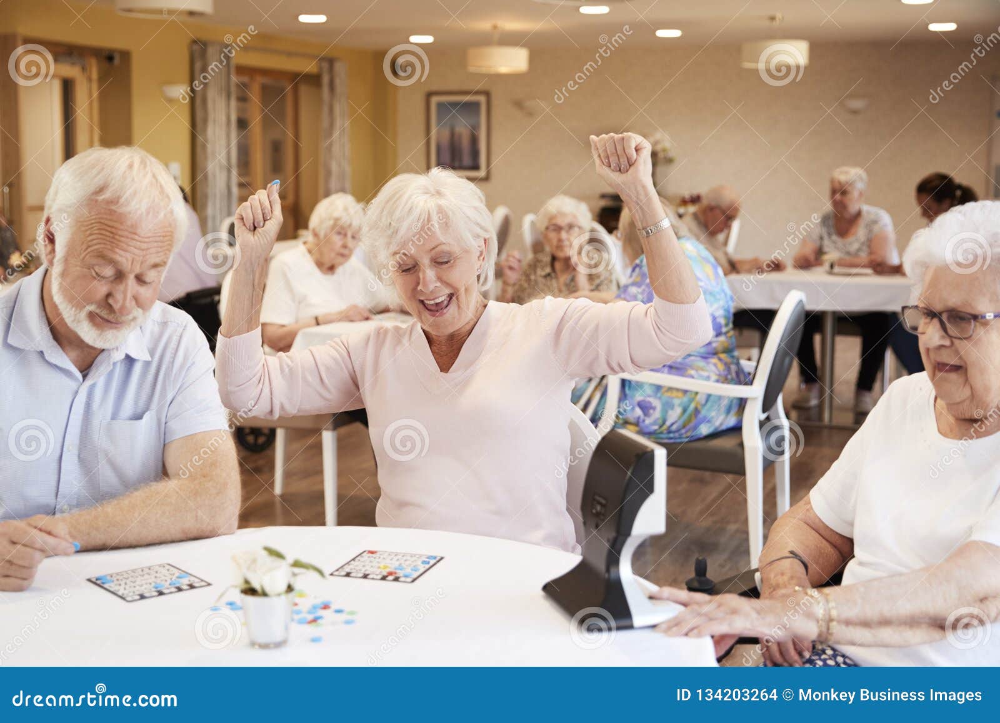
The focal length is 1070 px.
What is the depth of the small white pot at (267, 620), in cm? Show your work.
Edges: (266, 596), (266, 648)
Real size: about 6.1 cm
Apparent size = 648 - 596 = 52 px
Distance from the camera = focal length * real size / apparent size = 1070 * 6.1 / 52 = 125.5 cm
